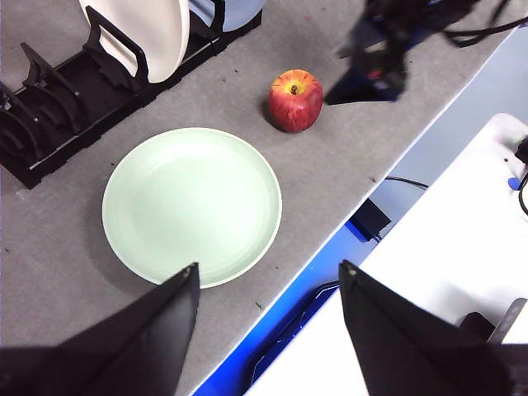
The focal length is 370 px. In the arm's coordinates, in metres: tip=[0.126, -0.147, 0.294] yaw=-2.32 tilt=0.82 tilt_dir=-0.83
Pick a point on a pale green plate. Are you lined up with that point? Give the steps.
Pale green plate: at (193, 195)
Spot straight below the gripper: (248, 346)
Gap right in the image ≈ -0.070 m
Gap up in the image ≈ 0.169 m
Image right, in the arm's axes = (cos(yaw), sin(yaw)) = (cos(-2.32), sin(-2.32)) = (-0.681, -0.732)
Image up, in the arm's axes = (-sin(yaw), cos(yaw)) = (0.732, -0.681)
Move = gap right * image right + gap up * image up = -0.070 * (-0.681, -0.732) + 0.169 * (0.732, -0.681) = (0.171, -0.064) m
Target = tip + move = (0.126, -0.147) + (0.171, -0.064) = (0.297, -0.211) m
Length of the move = sqrt(0.171^2 + (-0.064)^2) = 0.183 m
Lined up (within 0.02 m)? 0.183 >= 0.02, so no
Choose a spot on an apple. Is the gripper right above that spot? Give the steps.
Apple: at (295, 92)
Spot straight below the gripper: (248, 346)
Gap right in the image ≈ 0.053 m
Gap up in the image ≈ 0.291 m
Image right, in the arm's axes = (cos(yaw), sin(yaw)) = (cos(-2.32), sin(-2.32)) = (-0.681, -0.732)
Image up, in the arm's axes = (-sin(yaw), cos(yaw)) = (0.732, -0.681)
Move = gap right * image right + gap up * image up = 0.053 * (-0.681, -0.732) + 0.291 * (0.732, -0.681) = (0.177, -0.237) m
Target = tip + move = (0.126, -0.147) + (0.177, -0.237) = (0.303, -0.384) m
Length of the move = sqrt(0.177^2 + (-0.237)^2) = 0.296 m
Lined up (within 0.02 m)? 0.296 >= 0.02, so no
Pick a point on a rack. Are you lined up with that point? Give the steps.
Rack: at (67, 103)
Spot straight below the gripper: (248, 346)
Gap right in the image ≈ -0.228 m
Gap up in the image ≈ 0.278 m
Image right, in the arm's axes = (cos(yaw), sin(yaw)) = (cos(-2.32), sin(-2.32)) = (-0.681, -0.732)
Image up, in the arm's axes = (-sin(yaw), cos(yaw)) = (0.732, -0.681)
Move = gap right * image right + gap up * image up = -0.228 * (-0.681, -0.732) + 0.278 * (0.732, -0.681) = (0.359, -0.022) m
Target = tip + move = (0.126, -0.147) + (0.359, -0.022) = (0.485, -0.169) m
Length of the move = sqrt(0.359^2 + (-0.022)^2) = 0.360 m
Lined up (within 0.02 m)? 0.360 >= 0.02, so no
